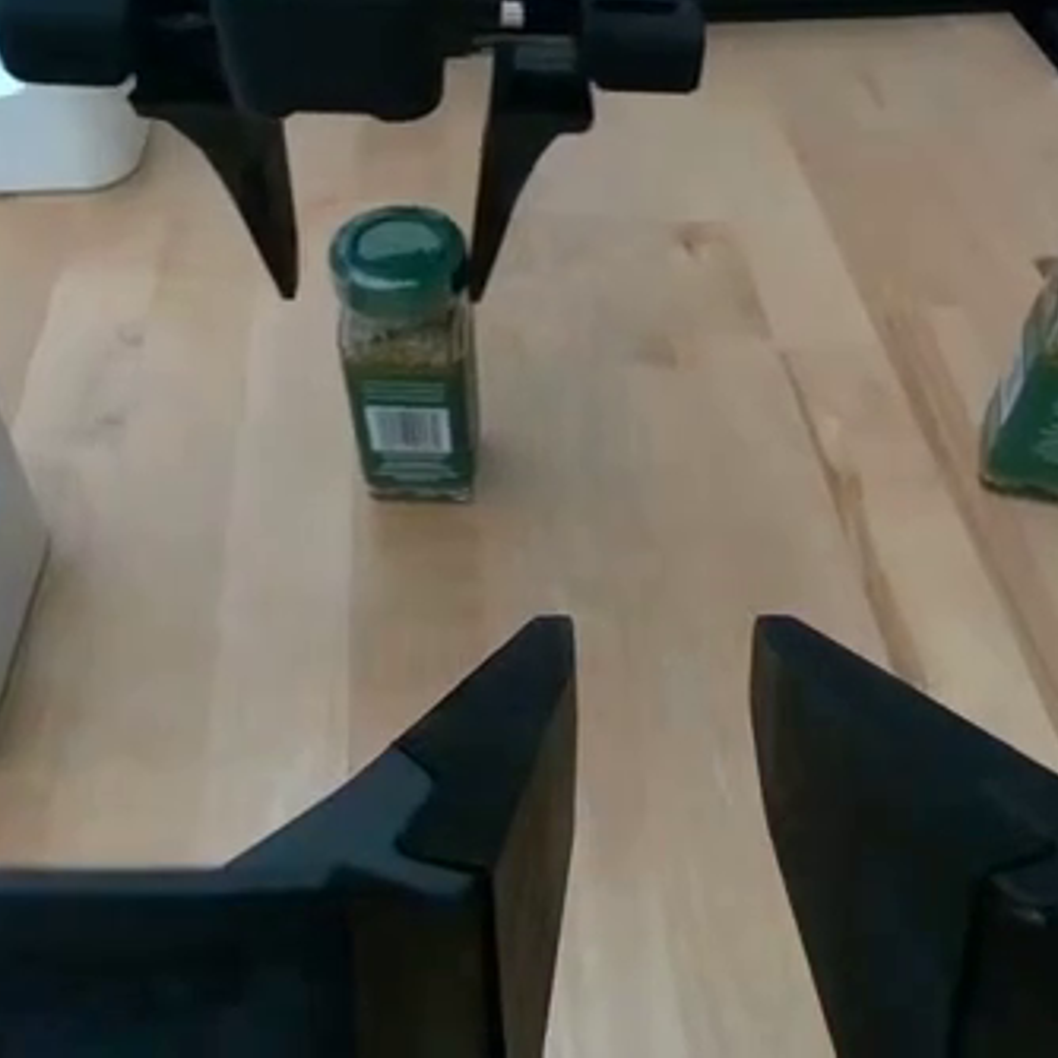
Lengthwise, the green-lidded spice jar at [400, 248] comes in at around 11.1cm.
A grasp on the green-lidded spice jar at [400, 248] requires a jaw opening of about 4.4cm.
From the viewpoint of this photo, the green-lidded spice jar at [400, 248] is 33.1cm away.
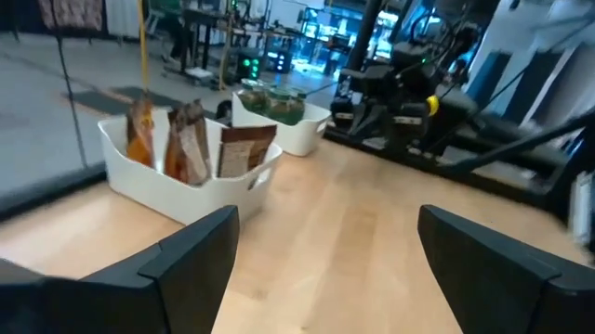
Lengthwise, the brown packet at [187, 165] comes in at around 8.8cm.
From the viewpoint of this photo, the brown packet at [187, 165] is 32.0cm away.
